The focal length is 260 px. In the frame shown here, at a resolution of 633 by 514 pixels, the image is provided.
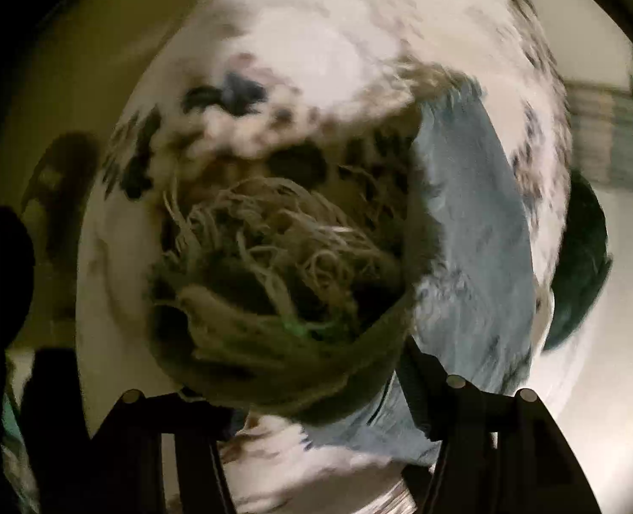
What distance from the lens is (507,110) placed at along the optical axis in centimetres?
19.2

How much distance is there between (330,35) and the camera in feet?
0.28

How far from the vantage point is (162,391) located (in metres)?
0.12

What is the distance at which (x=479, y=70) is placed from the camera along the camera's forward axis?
15.1 centimetres

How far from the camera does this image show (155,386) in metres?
0.12

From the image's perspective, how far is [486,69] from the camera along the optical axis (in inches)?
6.19

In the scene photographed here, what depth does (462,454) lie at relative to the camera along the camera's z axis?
0.147 ft
